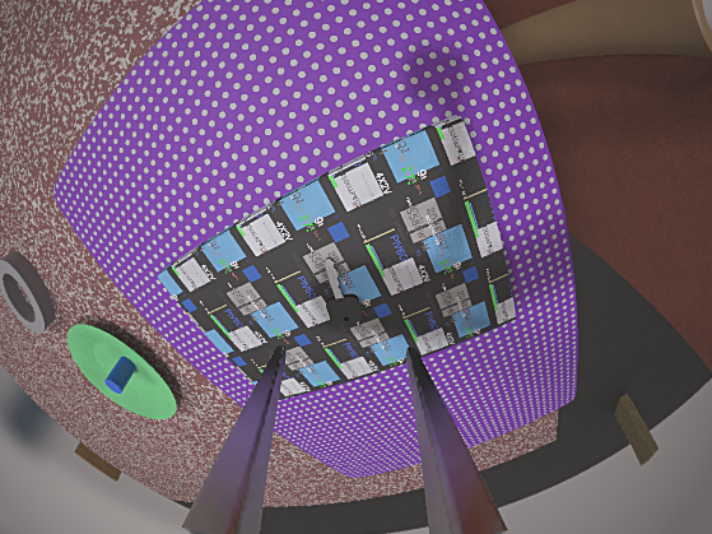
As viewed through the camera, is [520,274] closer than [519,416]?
Yes

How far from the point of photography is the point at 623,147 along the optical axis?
1.229 feet

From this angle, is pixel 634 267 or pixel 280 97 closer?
pixel 280 97

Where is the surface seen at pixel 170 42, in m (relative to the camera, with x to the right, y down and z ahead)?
(-0.117, -0.143, 0.129)

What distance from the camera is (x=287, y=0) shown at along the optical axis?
0.406 ft

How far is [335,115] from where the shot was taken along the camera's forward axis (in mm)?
161

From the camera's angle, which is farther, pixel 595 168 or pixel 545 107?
pixel 545 107

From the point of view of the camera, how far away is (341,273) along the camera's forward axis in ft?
0.655

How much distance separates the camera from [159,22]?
0.122m

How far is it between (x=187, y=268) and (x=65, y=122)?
0.570 feet

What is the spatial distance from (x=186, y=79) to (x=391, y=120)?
0.132 m

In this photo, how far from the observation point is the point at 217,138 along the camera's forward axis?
0.165 m

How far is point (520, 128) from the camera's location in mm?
162

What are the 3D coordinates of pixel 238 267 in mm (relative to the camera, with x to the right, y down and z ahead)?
(-80, 0, 197)

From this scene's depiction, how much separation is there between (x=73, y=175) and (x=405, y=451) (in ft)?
1.597

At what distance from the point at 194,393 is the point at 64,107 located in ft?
1.065

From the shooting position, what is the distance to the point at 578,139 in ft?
1.673
